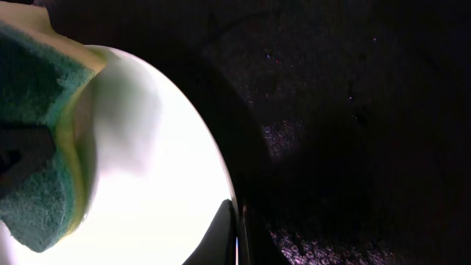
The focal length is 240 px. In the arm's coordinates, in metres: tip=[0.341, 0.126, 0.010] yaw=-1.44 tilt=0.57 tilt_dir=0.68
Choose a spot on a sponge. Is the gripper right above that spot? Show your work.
Sponge: pixel (49, 67)
Where the gripper would land: (232, 219)
Gap right in the picture ~ -0.066 m
Gap up in the picture ~ 0.060 m
Picture right, in the arm's axes = (cos(yaw), sin(yaw)) = (cos(-1.44), sin(-1.44)) = (0.130, -0.991)
Picture up, in the arm's axes = (-sin(yaw), cos(yaw)) = (0.991, 0.130)
Move = gap right * picture right + gap up * picture up = -0.066 * (0.130, -0.991) + 0.060 * (0.991, 0.130) = (0.051, 0.073) m
New position = tip + move = (0.341, 0.126) + (0.051, 0.073) = (0.392, 0.199) m
Distance to move = sqrt(0.051**2 + 0.073**2) = 0.089 m
Lined up (within 0.02 m)? 0.089 >= 0.02, so no
